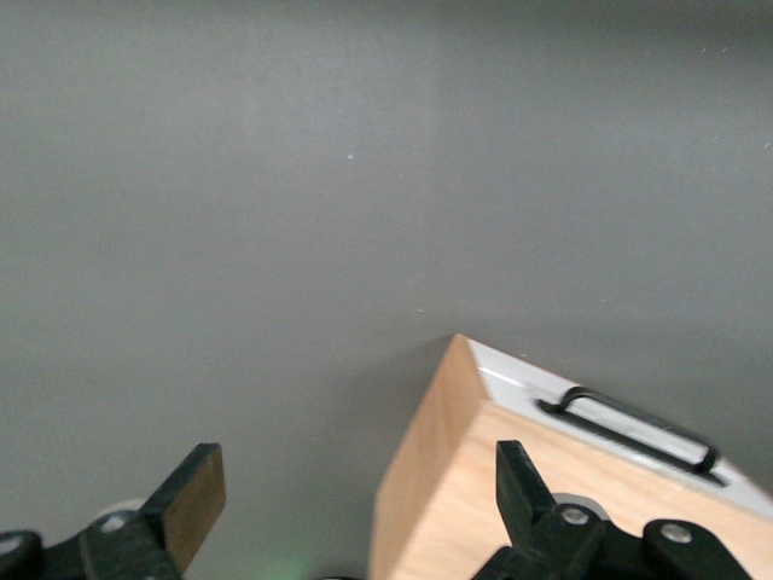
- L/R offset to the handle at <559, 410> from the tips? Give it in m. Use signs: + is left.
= -0.171
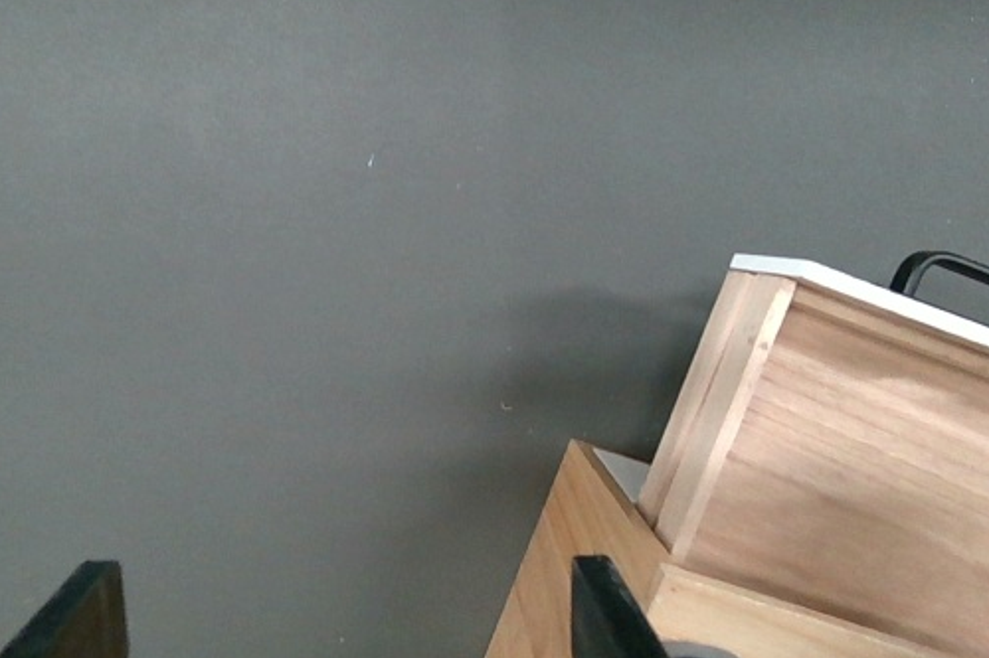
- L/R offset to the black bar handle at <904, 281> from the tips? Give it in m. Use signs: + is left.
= -0.281
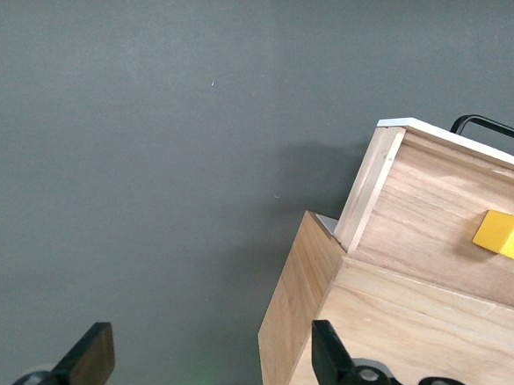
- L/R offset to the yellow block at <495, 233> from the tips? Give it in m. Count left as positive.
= -0.337
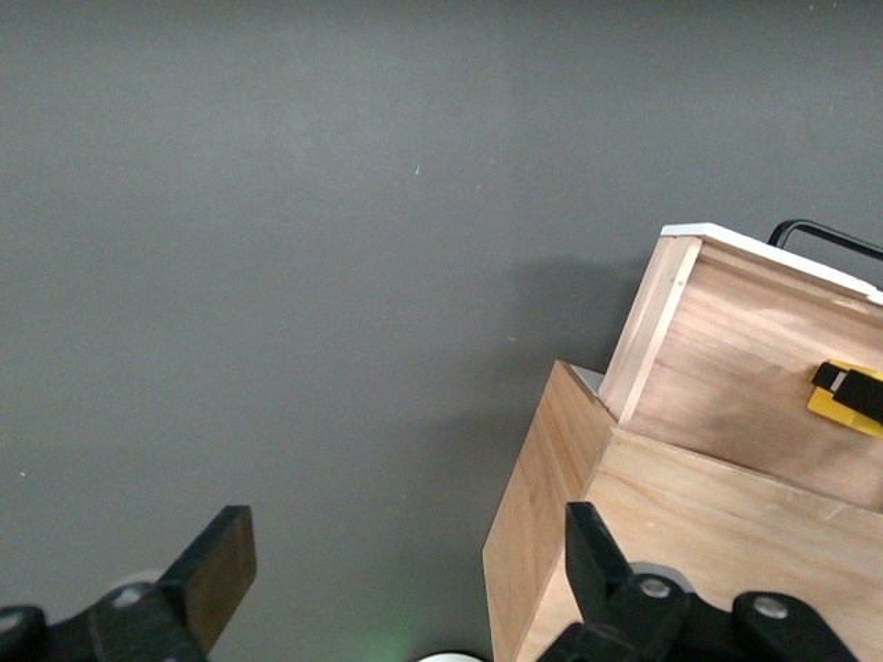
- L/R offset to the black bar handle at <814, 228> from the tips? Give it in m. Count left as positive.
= -0.301
